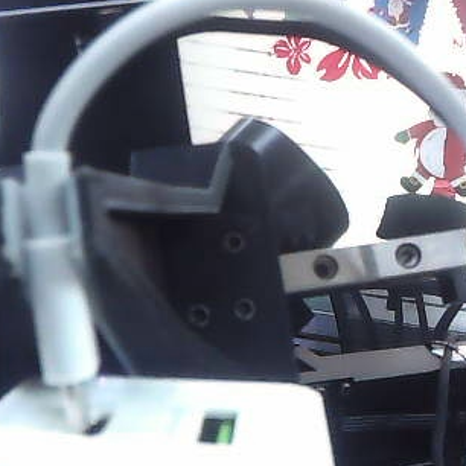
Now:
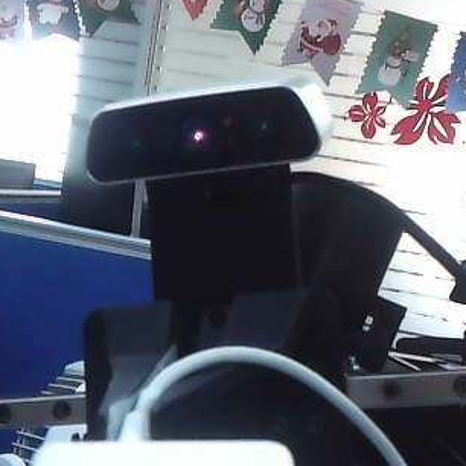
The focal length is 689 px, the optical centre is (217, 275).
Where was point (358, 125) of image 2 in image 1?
[284, 61]
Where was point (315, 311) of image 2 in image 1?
moved
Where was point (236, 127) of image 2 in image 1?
moved
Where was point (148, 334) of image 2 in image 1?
moved
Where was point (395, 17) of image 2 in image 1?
out of view
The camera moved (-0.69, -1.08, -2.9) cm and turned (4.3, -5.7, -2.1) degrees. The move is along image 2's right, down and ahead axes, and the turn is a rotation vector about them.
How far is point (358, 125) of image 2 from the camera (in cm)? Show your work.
Match in image 1: (284, 61)
Lens distortion: small
Corrected for the turn = (284, 61) rotated by (-4.3, 5.7, 2.1) degrees = (359, 118)
Disparity in y = 118 - 125 = -7 px, too small to triangulate
Estimated depth ≈ 170.2 cm
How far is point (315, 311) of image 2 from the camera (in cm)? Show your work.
Match in image 1: it moved, so can't triangulate
Estimated depth ≈ 19.5 cm
